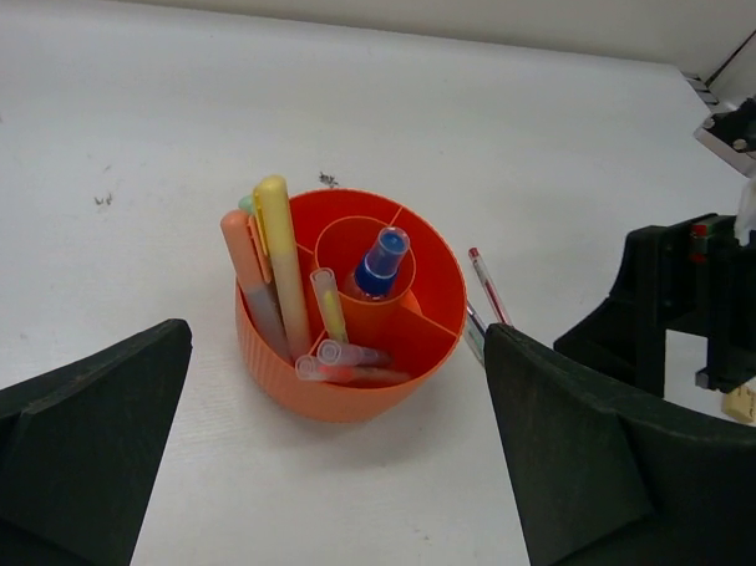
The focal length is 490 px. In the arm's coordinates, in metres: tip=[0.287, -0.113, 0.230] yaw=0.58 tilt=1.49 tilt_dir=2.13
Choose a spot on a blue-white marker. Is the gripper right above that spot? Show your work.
Blue-white marker: pixel (382, 261)
Spot straight below the gripper: (266, 478)
Gap right in the picture ≈ 0.037 m
Gap up in the picture ≈ 0.079 m
Picture right, in the arm's axes = (cos(yaw), sin(yaw)) = (cos(0.58), sin(0.58)) = (0.836, 0.548)
Picture up, in the arm's axes = (-sin(yaw), cos(yaw)) = (-0.548, 0.836)
Move = gap right × picture right + gap up × picture up = 0.037 × (0.836, 0.548) + 0.079 × (-0.548, 0.836) = (-0.012, 0.086) m
Target = tip + move = (0.287, -0.113) + (-0.012, 0.086) = (0.275, -0.027) m
Distance to move = √((-0.012)² + 0.086²) = 0.087 m
Lined up (within 0.02 m)? 0.087 ≥ 0.02, so no
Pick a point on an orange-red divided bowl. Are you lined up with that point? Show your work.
Orange-red divided bowl: pixel (348, 317)
Spot straight below the gripper: (266, 478)
Gap right in the picture ≈ 0.029 m
Gap up in the picture ≈ 0.067 m
Picture right, in the arm's axes = (cos(yaw), sin(yaw)) = (cos(0.58), sin(0.58)) = (0.836, 0.548)
Picture up, in the arm's axes = (-sin(yaw), cos(yaw)) = (-0.548, 0.836)
Move = gap right × picture right + gap up × picture up = 0.029 × (0.836, 0.548) + 0.067 × (-0.548, 0.836) = (-0.012, 0.072) m
Target = tip + move = (0.287, -0.113) + (-0.012, 0.072) = (0.275, -0.041) m
Distance to move = √((-0.012)² + 0.072²) = 0.073 m
Lined up (within 0.02 m)? 0.073 ≥ 0.02, so no
